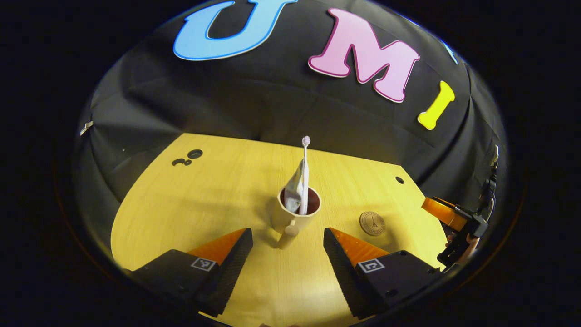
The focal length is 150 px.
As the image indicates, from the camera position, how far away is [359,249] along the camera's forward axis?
0.293ft

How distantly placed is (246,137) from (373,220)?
51.6 centimetres

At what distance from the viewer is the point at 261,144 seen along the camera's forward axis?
1.748 feet

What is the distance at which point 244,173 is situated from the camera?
1.284ft

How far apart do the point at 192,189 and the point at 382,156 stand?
0.756 m

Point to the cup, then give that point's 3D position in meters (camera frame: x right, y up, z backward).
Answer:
(293, 217), at (0.006, -0.089, -0.209)

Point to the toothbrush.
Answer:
(305, 172)

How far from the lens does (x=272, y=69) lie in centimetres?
29.6

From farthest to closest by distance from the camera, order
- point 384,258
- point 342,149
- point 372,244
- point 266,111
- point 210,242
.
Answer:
point 342,149 → point 266,111 → point 372,244 → point 210,242 → point 384,258

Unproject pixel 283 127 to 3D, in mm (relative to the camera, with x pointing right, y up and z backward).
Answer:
(-21, 144, -466)

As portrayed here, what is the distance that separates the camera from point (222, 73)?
0.937 ft

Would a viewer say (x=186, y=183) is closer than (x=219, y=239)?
No

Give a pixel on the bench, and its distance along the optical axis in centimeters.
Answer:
[204, 200], 29.0 centimeters

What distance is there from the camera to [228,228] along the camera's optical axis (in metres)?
0.252

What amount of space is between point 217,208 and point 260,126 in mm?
317

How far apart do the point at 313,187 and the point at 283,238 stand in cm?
23.4

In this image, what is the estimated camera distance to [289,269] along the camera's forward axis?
0.674ft

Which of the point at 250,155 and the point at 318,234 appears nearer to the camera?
the point at 318,234

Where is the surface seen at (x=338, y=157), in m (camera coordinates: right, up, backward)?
(0.202, 0.040, -0.568)

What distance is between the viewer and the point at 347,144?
1.728 feet
